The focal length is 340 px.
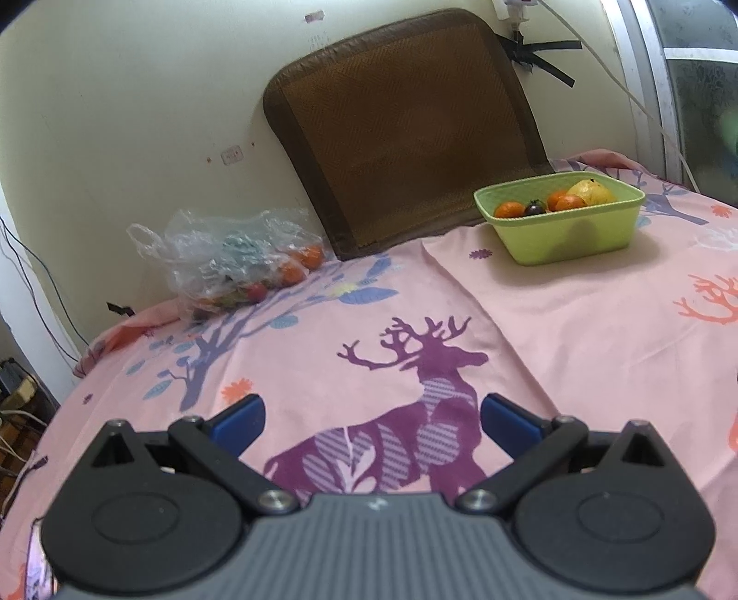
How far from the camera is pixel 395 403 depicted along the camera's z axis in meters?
0.21

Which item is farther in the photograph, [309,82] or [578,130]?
[578,130]

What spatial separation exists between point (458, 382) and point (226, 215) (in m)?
0.46

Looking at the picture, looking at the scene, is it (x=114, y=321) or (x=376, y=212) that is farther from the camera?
(x=114, y=321)

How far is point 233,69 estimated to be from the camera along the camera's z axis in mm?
385

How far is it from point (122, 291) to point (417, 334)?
597mm

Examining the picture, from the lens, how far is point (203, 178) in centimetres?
46.2

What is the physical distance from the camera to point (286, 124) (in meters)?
0.43

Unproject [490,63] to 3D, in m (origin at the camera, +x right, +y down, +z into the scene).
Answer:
(0.174, -0.386, 0.398)

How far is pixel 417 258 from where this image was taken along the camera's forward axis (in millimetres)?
396

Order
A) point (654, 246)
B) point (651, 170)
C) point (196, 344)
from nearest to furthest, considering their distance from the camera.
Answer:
1. point (654, 246)
2. point (196, 344)
3. point (651, 170)

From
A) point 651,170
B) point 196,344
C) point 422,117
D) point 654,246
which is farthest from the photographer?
point 651,170

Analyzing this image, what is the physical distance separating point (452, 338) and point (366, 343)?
7.2 centimetres

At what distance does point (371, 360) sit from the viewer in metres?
0.26

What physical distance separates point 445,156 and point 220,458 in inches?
19.76

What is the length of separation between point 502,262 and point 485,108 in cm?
28.8

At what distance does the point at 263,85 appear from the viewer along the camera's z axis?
15.98 inches

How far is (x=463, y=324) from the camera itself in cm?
25.5

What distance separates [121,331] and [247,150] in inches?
15.56

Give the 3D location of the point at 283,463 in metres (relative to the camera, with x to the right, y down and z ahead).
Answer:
(-0.058, 0.091, 0.194)

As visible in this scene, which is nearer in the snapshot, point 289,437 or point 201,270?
point 289,437

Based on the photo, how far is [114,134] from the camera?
393mm

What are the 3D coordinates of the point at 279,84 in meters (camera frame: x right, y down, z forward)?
(-0.141, -0.335, 0.399)
